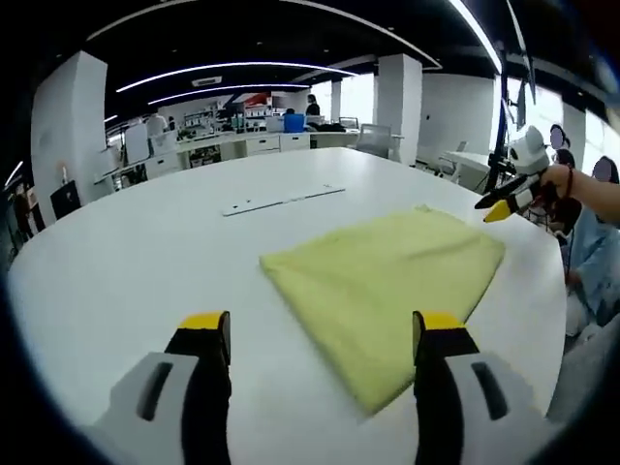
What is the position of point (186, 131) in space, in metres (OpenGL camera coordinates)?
(-3.324, 2.402, -3.913)

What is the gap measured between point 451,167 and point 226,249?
3.207 meters

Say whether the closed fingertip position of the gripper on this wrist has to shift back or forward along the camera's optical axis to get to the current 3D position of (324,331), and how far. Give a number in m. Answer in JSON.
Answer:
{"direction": "forward", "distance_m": 0.044}

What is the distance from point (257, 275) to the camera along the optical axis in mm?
231

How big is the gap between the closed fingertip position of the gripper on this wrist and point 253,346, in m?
0.082

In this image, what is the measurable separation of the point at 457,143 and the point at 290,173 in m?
4.958

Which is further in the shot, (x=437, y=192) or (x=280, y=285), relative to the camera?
(x=437, y=192)

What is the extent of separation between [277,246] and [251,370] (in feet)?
0.585

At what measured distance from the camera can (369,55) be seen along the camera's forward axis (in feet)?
12.160

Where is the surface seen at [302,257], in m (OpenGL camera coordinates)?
(-0.021, -0.038, -0.260)

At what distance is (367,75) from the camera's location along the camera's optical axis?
4511 mm

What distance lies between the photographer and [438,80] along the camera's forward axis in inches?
137.34

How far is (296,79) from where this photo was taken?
5766 mm

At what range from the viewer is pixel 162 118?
2.720 meters

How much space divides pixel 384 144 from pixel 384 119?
80.93 inches

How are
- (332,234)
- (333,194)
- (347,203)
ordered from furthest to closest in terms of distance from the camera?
(333,194) → (347,203) → (332,234)

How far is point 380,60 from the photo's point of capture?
3443mm

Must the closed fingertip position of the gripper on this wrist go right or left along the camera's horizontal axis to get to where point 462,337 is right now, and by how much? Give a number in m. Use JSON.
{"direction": "right", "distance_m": 0.071}

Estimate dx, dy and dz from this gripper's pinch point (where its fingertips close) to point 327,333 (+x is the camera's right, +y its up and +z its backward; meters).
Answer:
(0.010, -0.045, -0.042)

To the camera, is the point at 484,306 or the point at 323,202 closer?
the point at 484,306

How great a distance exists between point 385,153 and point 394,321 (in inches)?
108.93

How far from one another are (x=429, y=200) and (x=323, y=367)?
1.515 ft

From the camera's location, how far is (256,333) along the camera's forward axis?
0.535 ft

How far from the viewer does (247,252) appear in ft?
0.884

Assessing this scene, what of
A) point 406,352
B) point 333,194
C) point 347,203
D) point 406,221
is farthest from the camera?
point 333,194

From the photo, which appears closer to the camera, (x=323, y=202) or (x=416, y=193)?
(x=323, y=202)

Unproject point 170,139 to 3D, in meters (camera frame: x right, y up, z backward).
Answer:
(-1.545, 0.909, -1.572)
